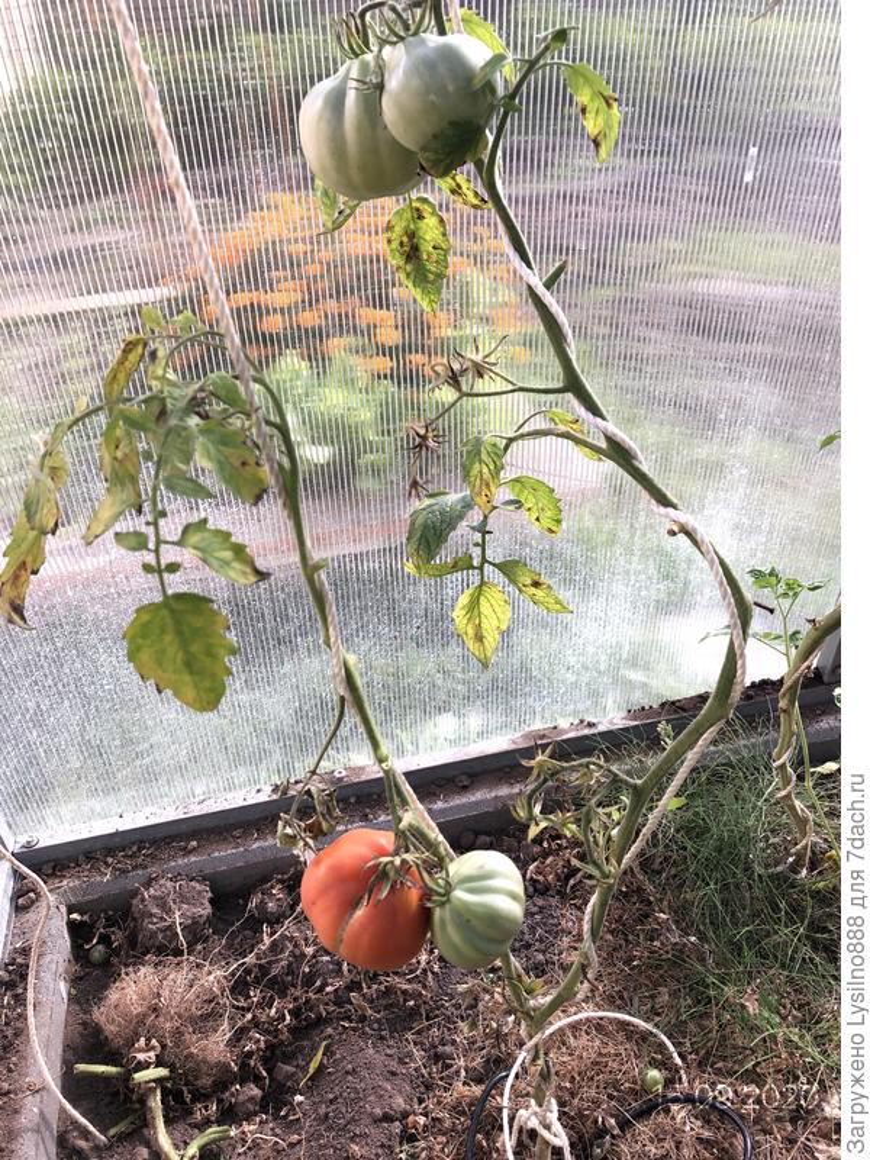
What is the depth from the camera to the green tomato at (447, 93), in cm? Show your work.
Opposite edges: (420, 34), (420, 153)
Physical size across the line of sight: about 7.7 cm
Size in the image = 153 - 34 = 119 px
Focal length: about 940 px
Distance from the camera = focal length * physical size / size in the image = 940 * 7.7 / 119 = 60.8 cm
